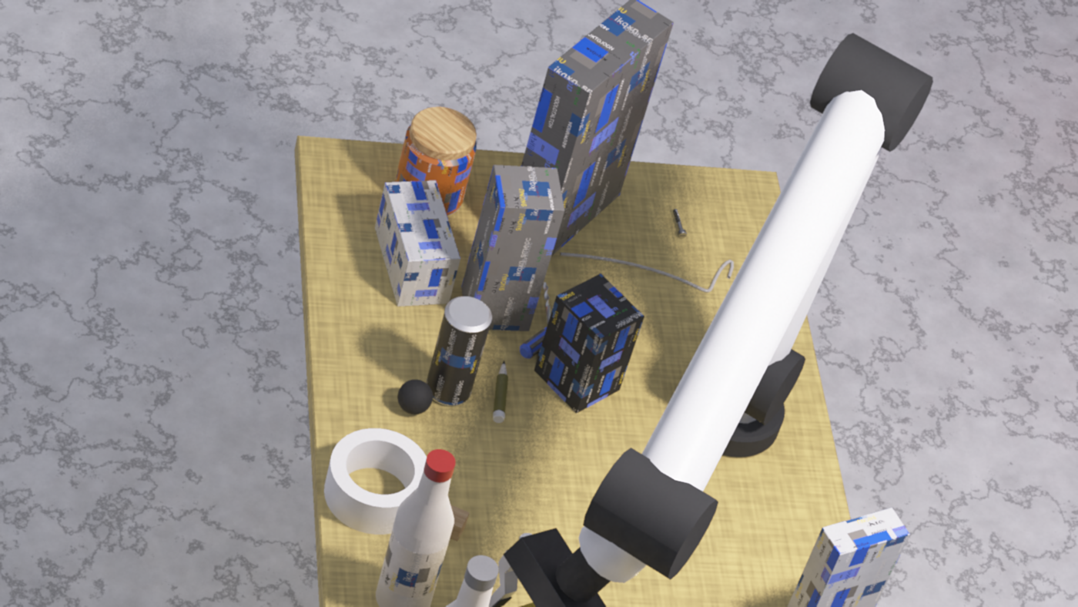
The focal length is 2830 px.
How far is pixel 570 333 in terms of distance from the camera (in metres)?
3.19

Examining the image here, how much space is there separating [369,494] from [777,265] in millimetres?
527

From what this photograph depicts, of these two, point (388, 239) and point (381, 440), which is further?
point (388, 239)

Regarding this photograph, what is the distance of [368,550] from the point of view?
3.05 meters

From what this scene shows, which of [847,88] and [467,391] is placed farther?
[467,391]

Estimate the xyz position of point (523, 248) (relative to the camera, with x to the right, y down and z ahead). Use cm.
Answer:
(-1.8, -6.2, 320.8)

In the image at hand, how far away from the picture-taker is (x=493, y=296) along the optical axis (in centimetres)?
326.3

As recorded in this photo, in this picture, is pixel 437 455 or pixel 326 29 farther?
pixel 326 29

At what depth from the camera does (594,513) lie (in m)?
2.70

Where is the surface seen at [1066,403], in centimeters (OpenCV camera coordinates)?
(80.4, 15.2, 432.2)

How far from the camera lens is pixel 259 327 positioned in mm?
4097

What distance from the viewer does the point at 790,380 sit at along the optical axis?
3.21 meters

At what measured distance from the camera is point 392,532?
2933mm

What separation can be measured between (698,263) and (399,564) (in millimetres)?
693

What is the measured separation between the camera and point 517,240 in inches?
125.89

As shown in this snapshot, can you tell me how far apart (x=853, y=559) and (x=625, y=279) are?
0.58 metres

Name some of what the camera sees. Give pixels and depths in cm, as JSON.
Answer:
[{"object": "box", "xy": [597, 111], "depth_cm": 324.2}, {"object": "bolt", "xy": [681, 231], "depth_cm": 346.7}]

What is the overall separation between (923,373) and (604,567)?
1662 millimetres
